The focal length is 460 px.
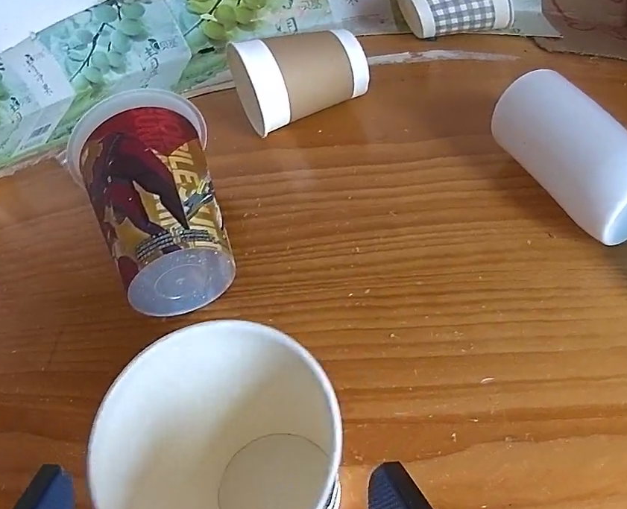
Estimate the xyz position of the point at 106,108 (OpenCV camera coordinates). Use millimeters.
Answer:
(-112, -88, 235)

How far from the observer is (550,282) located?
8.18 inches

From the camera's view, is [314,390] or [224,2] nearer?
[314,390]

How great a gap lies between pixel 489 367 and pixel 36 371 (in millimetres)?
251

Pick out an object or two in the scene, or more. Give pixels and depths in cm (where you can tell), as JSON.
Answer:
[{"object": "brown-sleeved cup", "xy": [299, 71], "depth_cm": 28.0}, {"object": "white paper cup", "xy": [217, 454]}, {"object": "red printed cup", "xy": [153, 201], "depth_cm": 20.5}, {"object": "checked cup", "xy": [455, 0], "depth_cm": 32.2}, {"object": "wooden table", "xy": [478, 417], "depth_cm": 17.6}]

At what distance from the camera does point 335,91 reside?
0.298m

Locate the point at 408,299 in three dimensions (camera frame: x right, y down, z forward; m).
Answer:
(0.046, 0.020, 0.217)

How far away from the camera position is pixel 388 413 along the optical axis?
0.605ft

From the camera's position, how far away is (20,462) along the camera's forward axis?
0.649 ft

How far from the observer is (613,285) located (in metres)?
0.200

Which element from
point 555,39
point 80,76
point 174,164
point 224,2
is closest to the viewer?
point 174,164

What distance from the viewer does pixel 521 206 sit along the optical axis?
0.784 ft

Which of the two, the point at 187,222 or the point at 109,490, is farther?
the point at 187,222

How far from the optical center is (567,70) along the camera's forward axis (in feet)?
1.038

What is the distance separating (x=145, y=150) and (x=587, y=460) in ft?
0.822

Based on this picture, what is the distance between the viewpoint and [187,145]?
24.1cm

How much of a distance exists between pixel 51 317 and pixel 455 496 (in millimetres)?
256

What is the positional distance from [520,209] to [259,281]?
15.0cm
